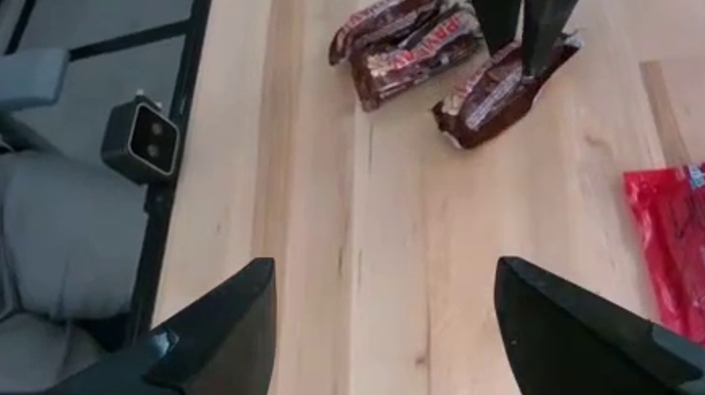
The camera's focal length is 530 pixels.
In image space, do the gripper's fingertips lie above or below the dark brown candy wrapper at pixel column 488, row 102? Below.
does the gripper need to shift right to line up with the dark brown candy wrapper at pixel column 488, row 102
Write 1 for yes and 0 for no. 1
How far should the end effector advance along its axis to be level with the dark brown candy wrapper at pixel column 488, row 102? 0.210 m.
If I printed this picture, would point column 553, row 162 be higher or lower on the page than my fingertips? Higher.
